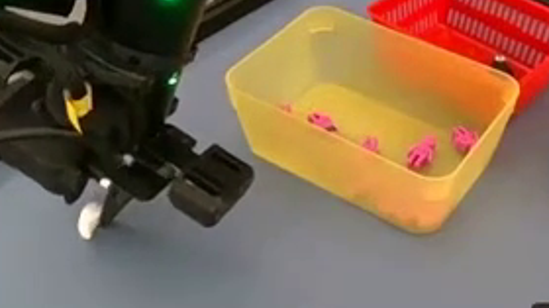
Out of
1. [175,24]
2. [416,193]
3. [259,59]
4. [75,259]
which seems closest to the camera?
[175,24]

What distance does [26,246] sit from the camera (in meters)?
0.455

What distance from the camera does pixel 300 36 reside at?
1.726 ft

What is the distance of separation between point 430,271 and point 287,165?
136mm

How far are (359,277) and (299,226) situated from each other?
0.200 ft

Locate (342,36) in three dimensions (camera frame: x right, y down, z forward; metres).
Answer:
(0.057, -0.095, 0.532)

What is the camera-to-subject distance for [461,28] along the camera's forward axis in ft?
1.946

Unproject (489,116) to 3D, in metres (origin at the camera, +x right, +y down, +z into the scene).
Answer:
(0.165, -0.029, 0.475)

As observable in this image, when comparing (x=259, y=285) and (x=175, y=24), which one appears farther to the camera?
(x=259, y=285)

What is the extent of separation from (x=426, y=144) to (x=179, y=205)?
0.206 metres

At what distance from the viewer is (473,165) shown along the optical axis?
42.8 cm

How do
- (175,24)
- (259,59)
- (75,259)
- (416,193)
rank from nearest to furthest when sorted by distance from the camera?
(175,24), (416,193), (75,259), (259,59)

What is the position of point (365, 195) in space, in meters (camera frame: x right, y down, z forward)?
(0.064, 0.029, 0.440)

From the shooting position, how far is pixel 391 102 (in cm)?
53.1

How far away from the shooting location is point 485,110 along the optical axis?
47.7 cm

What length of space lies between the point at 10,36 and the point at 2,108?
3.8 centimetres

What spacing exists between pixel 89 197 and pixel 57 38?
16.4 cm

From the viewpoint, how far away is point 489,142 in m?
0.429

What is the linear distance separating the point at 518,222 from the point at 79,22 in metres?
0.309

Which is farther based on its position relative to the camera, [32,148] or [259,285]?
[259,285]

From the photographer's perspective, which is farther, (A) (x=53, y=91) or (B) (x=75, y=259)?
(B) (x=75, y=259)

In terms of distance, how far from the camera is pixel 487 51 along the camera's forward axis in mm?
575

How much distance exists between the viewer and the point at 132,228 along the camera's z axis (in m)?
0.459
